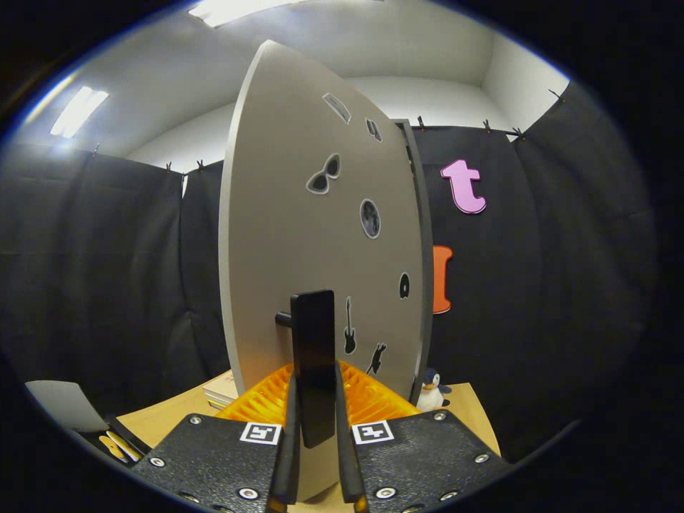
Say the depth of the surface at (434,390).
565 millimeters.
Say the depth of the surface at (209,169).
1110 millimeters.
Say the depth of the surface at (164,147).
1459 millimeters.
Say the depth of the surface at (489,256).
832 millimeters.
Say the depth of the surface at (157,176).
955 millimeters.
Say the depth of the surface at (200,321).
1010 millimeters.
